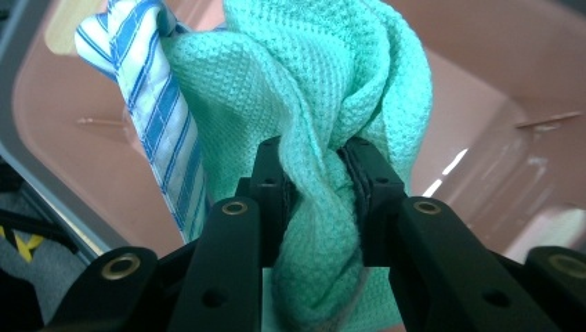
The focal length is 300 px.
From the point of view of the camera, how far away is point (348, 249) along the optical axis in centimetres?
8.1

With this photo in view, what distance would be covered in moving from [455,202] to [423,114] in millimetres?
126

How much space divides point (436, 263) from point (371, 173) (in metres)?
0.03

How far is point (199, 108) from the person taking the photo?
0.356ft

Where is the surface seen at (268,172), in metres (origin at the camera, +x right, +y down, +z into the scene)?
(-0.007, 0.002, 0.088)

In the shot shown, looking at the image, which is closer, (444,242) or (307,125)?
(444,242)

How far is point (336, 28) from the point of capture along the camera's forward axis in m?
0.10

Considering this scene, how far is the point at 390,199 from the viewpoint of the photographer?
82 mm

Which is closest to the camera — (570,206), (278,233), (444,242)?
(444,242)

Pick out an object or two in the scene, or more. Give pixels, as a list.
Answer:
- green cloth (311, 104)
- blue-striped cloth (148, 104)

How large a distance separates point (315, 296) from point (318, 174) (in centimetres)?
3.3

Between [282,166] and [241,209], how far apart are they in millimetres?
20

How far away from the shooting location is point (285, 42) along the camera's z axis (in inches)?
3.60

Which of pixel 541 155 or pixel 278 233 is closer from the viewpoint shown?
pixel 278 233

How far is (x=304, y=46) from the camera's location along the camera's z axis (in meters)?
0.09

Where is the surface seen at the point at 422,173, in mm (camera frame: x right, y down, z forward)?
(89, 5, 207)

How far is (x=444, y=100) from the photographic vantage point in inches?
7.93

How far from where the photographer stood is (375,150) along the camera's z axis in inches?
3.91
